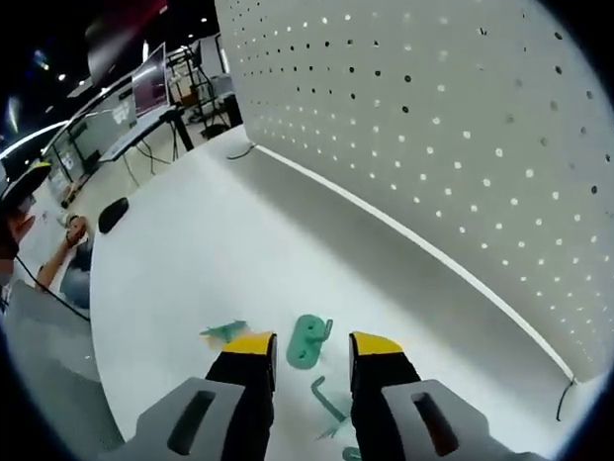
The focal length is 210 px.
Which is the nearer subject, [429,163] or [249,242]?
[429,163]

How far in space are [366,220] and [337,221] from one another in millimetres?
32

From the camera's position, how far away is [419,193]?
0.163 metres

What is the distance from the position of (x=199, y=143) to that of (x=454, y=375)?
3178 mm

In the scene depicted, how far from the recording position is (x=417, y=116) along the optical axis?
12.1 cm

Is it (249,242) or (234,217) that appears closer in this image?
(249,242)

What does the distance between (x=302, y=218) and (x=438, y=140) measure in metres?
0.165

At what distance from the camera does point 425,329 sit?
140mm

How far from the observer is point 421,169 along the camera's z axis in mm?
147

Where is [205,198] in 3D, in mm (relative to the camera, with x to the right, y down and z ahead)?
(-158, -51, 295)

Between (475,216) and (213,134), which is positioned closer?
(475,216)

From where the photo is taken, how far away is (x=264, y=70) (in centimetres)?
21.2

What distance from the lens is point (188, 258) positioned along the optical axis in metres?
0.221

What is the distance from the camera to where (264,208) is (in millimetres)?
260

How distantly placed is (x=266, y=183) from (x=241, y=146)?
0.166 m

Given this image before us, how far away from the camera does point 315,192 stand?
0.265 meters

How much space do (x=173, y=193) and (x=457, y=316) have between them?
44.9 cm

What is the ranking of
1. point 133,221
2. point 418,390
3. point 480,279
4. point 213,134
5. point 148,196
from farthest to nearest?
point 213,134 → point 148,196 → point 133,221 → point 480,279 → point 418,390

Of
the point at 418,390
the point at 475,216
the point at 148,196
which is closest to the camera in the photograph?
the point at 418,390

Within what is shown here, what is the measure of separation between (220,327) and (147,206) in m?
0.323

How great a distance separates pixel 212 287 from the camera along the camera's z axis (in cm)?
19.3

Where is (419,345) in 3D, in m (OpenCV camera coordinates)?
(0.091, 0.093, 0.133)

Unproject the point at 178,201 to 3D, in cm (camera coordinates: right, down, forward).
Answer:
(-21.8, -5.1, 30.5)
